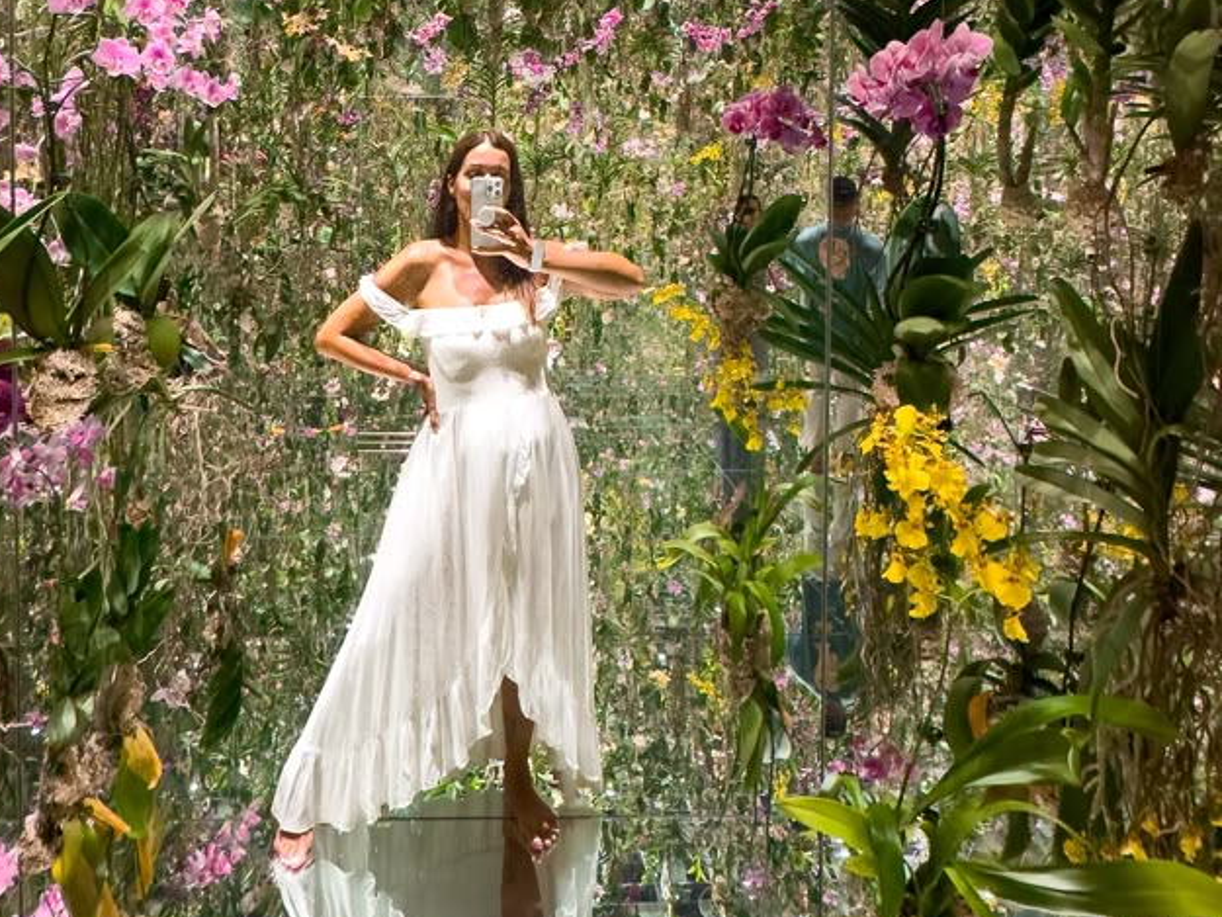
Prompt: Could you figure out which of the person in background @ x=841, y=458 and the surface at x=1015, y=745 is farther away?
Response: person in background @ x=841, y=458

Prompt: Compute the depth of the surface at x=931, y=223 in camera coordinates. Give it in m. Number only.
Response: 3.67

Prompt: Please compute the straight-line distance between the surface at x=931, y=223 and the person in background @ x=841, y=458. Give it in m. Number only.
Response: 0.77

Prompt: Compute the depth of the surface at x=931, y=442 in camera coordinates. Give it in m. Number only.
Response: 3.53

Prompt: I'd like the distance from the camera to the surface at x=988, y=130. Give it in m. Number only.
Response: 3.73

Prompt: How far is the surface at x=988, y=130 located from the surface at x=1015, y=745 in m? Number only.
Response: 1.72

